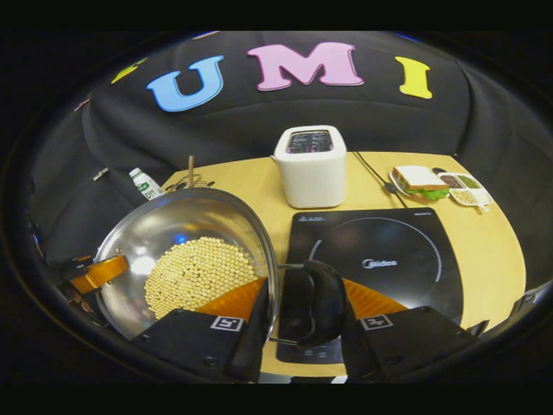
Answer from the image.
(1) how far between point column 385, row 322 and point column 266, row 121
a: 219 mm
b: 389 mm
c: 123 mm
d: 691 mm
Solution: d: 691 mm
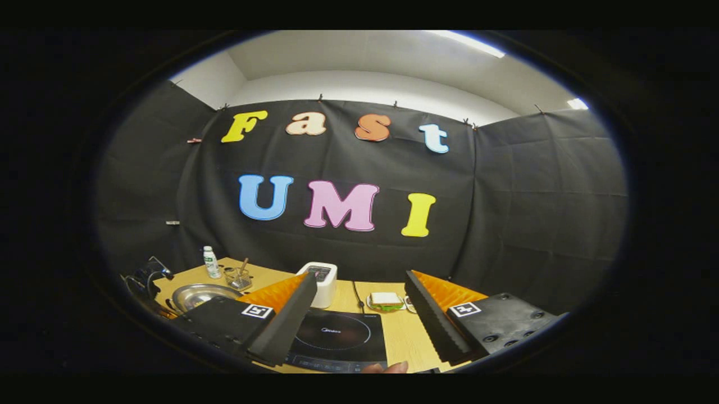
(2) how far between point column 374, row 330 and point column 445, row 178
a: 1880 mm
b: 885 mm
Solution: b: 885 mm
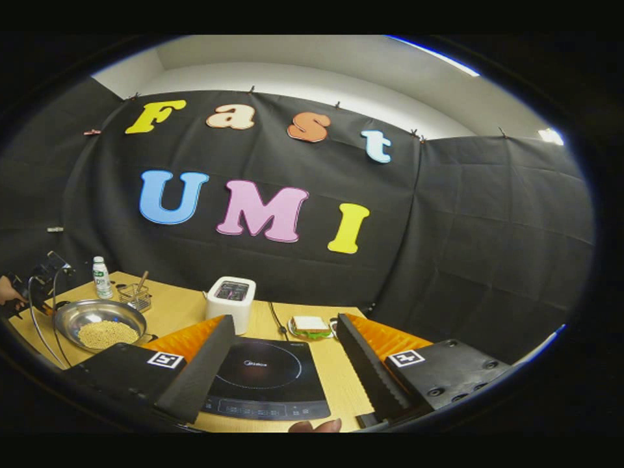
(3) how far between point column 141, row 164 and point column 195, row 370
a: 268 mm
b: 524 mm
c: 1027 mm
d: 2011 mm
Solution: c: 1027 mm
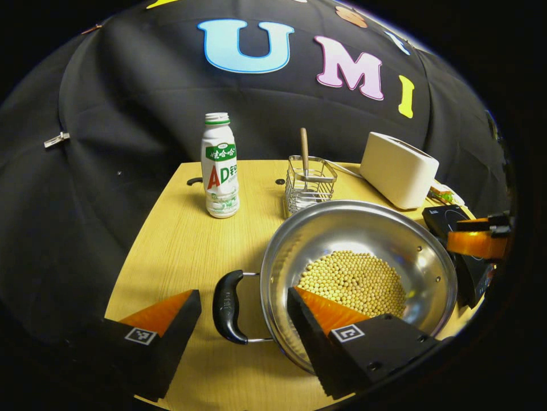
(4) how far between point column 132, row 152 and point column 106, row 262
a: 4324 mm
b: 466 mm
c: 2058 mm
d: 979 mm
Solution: b: 466 mm
